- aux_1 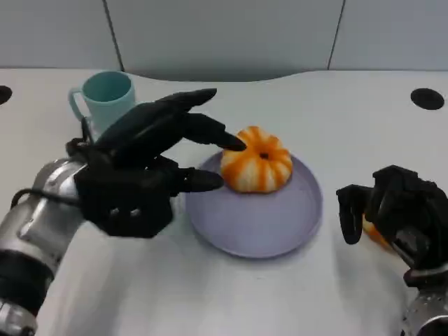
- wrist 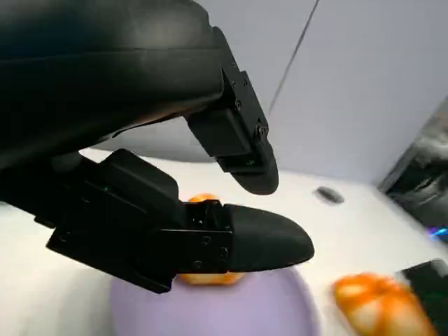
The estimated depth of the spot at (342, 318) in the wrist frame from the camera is 32cm.
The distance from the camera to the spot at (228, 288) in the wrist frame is 30cm.
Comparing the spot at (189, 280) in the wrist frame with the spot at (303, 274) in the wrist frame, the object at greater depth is the spot at (303, 274) in the wrist frame.
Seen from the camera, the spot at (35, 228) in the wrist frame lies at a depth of 29cm.
